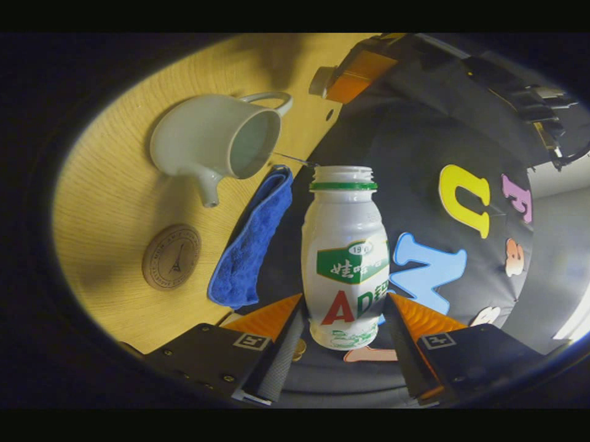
How far apart are the bottle located at 345,257 and the square coded marker located at 247,341 in real space, point to point, in inches?
About 2.8 in
The bottle located at 345,257 — depth, in inches?
About 3.8 in
distance camera the square coded marker located at 247,341
Use inches.
About 2.6 in
What's the z-distance of the point at 386,146 from the camera, in inches?
About 17.4 in
